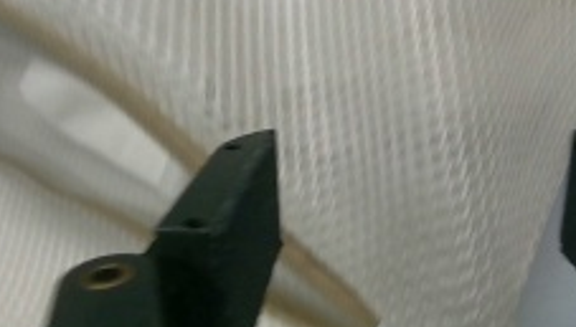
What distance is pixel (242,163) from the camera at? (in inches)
3.5 in
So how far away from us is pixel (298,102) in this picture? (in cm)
15.5 cm
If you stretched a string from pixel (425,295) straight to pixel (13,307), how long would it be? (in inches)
5.0 in
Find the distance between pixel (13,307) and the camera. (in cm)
18.4 cm
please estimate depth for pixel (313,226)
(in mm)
144 mm
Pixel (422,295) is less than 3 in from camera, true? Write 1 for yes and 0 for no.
0
